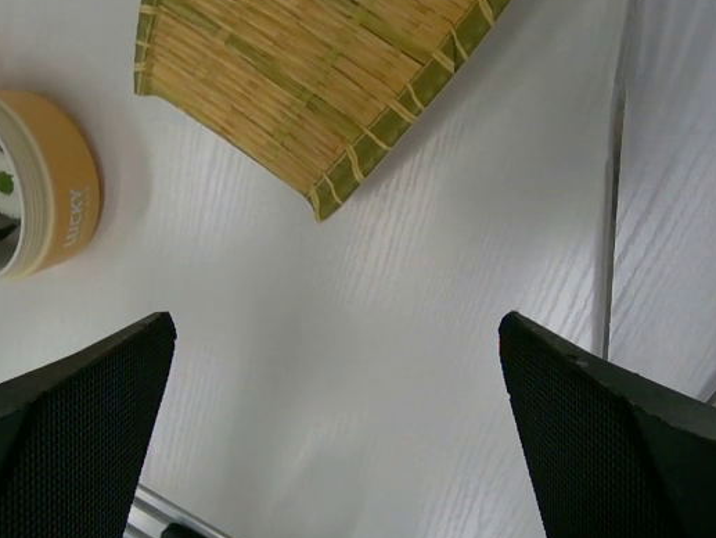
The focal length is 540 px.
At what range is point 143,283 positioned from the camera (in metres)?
0.349

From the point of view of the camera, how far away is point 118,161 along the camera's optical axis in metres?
0.327

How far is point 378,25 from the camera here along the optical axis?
238 millimetres

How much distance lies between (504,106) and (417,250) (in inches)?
3.21

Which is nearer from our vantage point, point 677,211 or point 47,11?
point 677,211

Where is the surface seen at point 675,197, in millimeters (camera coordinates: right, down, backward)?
(136, -31, -233)

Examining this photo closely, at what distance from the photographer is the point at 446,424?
1.000 ft

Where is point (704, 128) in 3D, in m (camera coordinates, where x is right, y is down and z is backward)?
(0.142, -0.058, -0.222)

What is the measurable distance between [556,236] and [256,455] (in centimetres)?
23.4

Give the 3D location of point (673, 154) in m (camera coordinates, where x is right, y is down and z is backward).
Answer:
(0.133, -0.048, -0.229)

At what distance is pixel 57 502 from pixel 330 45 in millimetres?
215

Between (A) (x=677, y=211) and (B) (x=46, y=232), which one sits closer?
(A) (x=677, y=211)

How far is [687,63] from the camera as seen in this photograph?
21.8 centimetres

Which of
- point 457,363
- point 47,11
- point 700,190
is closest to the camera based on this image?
point 700,190

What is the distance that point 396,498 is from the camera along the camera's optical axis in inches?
13.04

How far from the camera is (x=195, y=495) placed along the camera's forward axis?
15.35 inches

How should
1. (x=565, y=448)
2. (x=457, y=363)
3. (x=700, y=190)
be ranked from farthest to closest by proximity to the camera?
(x=457, y=363) → (x=700, y=190) → (x=565, y=448)

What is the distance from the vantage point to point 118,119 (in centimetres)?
31.8

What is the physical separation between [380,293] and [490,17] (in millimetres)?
146

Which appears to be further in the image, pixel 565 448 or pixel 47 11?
pixel 47 11

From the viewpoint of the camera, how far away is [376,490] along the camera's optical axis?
0.335 meters

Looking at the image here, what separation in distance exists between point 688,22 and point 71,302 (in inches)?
15.39

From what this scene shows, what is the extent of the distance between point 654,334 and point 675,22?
5.31 inches
